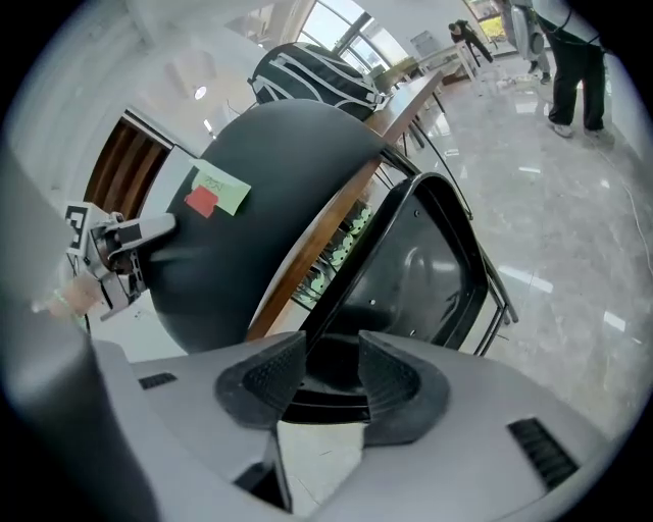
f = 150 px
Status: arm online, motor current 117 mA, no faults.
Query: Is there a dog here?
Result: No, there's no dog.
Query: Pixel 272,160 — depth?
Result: About 0.168 meters.
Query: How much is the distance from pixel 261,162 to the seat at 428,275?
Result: About 0.301 meters.
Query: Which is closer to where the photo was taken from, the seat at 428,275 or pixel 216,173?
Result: Pixel 216,173.
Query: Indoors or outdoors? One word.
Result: Indoors
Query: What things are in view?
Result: In view are black chairs, a black bag with pale straps, a wooden-edged table, sticky notes, a gripper, people and windows.
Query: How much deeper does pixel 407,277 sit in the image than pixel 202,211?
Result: About 0.052 meters.
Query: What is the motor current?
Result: The motor current is 117 mA.
